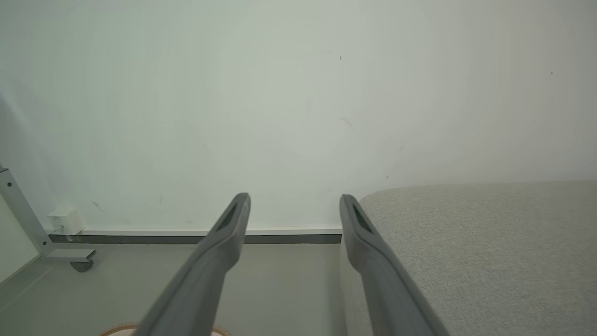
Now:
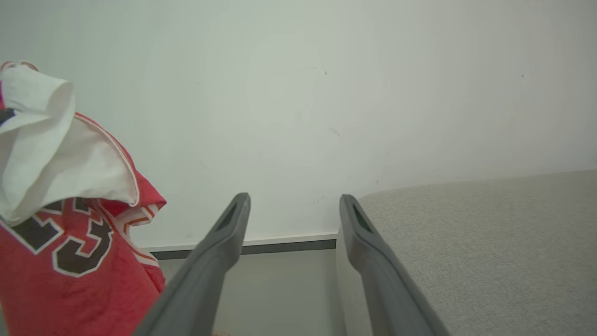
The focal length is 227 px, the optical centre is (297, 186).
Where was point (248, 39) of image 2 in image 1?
[259, 17]
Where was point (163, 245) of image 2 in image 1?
[165, 229]
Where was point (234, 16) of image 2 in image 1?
out of view
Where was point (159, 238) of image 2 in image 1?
[160, 223]
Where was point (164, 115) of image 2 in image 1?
[168, 96]
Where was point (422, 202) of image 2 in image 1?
[439, 203]
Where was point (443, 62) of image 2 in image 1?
[468, 52]
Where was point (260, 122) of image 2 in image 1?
[267, 108]
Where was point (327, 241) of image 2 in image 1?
[331, 235]
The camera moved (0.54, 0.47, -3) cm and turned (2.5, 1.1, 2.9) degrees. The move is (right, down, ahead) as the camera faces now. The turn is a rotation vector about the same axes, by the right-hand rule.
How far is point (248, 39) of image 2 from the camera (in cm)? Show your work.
Match in image 1: (259, 17)
Lens distortion: small
Without the rotation = (259, 17) rotated by (-2.5, -1.1, -2.9) degrees = (248, 33)
Parallax in y = 33 - 39 = -6 px, too small to triangulate
Depth by eye ≈ 59.0 cm
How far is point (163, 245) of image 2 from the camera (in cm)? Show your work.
Match in image 1: (165, 229)
Lens distortion: small
Without the rotation = (165, 229) rotated by (-2.5, -1.1, -2.9) degrees = (160, 247)
Parallax in x = 160 - 163 = -3 px, too small to triangulate
Depth by eye ≈ 86.6 cm
